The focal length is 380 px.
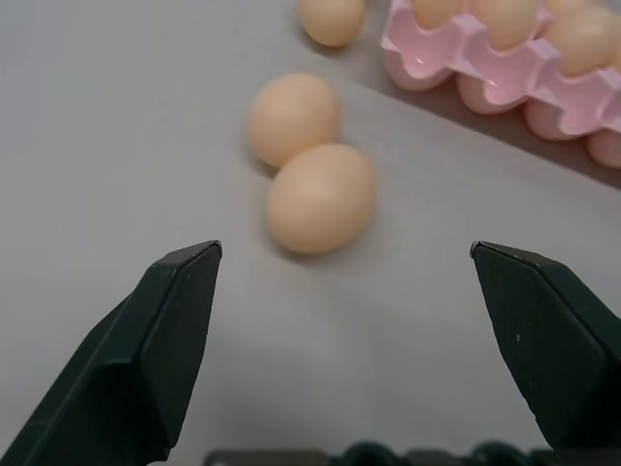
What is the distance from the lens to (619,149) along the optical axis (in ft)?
0.682

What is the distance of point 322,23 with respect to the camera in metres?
0.212

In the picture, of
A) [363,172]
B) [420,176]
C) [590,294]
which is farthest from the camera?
[420,176]

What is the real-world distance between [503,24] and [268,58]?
0.137m

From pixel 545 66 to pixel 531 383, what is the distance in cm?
20.8

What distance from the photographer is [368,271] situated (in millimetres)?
158

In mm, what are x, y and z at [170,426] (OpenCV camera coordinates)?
(-25, 34, 67)

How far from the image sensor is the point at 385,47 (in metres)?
0.200

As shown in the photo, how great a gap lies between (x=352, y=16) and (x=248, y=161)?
0.353ft

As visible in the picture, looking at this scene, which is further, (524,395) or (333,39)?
(333,39)

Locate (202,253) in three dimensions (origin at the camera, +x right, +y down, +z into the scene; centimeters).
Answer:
(-2.5, 0.4, 8.9)

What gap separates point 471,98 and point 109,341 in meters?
0.214

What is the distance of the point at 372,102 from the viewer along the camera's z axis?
211 mm

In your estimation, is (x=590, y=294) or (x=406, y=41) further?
(x=406, y=41)

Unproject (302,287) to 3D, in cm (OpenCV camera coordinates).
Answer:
(-0.3, 2.1, 14.8)

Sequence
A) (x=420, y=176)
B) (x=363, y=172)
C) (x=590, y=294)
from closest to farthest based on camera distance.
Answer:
(x=590, y=294) < (x=363, y=172) < (x=420, y=176)

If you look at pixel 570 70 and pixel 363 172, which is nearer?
pixel 363 172

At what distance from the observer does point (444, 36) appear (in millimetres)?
218

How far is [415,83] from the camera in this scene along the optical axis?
0.210 m

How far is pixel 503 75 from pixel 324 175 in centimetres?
14.8

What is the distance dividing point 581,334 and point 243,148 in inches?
5.86

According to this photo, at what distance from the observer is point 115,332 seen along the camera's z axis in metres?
0.062

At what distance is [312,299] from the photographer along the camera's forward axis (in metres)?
0.147
